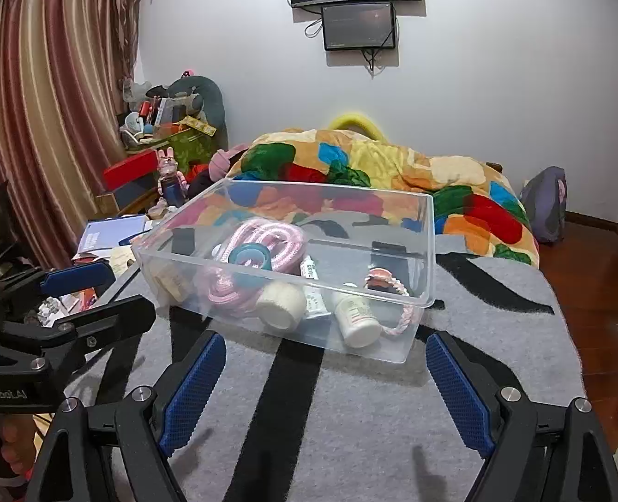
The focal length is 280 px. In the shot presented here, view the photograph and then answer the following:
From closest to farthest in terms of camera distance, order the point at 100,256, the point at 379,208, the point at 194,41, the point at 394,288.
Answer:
1. the point at 394,288
2. the point at 379,208
3. the point at 100,256
4. the point at 194,41

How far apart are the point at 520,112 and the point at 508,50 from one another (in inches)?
15.26

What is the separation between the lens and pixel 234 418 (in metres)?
0.171

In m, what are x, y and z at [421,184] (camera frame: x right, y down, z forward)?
(0.321, -0.194, 0.759)

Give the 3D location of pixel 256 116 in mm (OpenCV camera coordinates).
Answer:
(-356, -897, 1728)

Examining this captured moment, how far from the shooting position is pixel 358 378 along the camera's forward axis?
0.192 metres

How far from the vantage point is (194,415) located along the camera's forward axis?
0.249ft

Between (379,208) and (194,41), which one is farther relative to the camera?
(194,41)

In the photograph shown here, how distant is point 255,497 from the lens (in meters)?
0.122

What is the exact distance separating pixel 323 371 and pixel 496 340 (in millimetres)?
149

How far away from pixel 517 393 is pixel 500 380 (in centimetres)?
14.1

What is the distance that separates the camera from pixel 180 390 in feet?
0.240

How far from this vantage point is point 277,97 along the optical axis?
1.618 metres

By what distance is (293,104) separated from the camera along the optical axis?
1622 millimetres

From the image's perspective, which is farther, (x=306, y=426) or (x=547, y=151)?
(x=547, y=151)

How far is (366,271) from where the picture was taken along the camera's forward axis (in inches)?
11.48

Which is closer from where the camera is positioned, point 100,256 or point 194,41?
point 100,256

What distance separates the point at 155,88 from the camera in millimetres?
1603

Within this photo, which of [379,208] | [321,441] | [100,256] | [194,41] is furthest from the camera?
[194,41]

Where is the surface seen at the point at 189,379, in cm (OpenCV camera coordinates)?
(-3.9, 4.1, 7.9)

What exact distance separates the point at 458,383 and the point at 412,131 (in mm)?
1715

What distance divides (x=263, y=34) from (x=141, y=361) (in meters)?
1.855

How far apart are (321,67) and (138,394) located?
1778 mm
